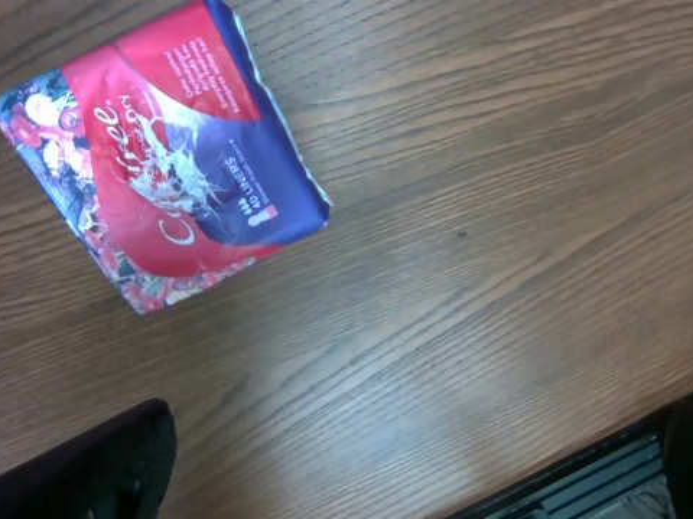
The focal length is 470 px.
L/R offset from the fingertips to the packet seen at (147, 134) (mm) = left 129
the packet seen at (147, 134) vertical misalignment, end effector frame (mm) = up 27
the packet seen at (147, 134) along-axis offset from fingertips (mm) = 162
